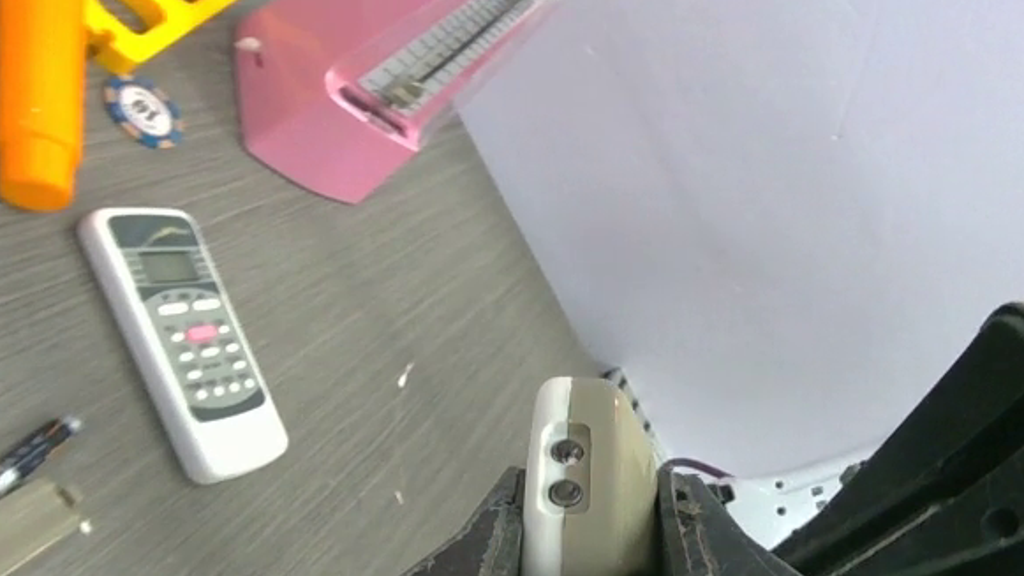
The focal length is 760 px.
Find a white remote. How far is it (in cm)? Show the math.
Position in the image: (143, 240)
Endpoints: (128, 208), (245, 472)
Apparent size = sqrt((245 - 128)^2 + (472 - 208)^2) = 289 px
Actual size ≈ 13.4 cm
Depth = focal length * actual size / apparent size = 760 * 13.4 / 289 = 35.2 cm
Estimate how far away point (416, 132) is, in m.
0.499
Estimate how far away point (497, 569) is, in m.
0.094
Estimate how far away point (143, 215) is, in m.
0.356
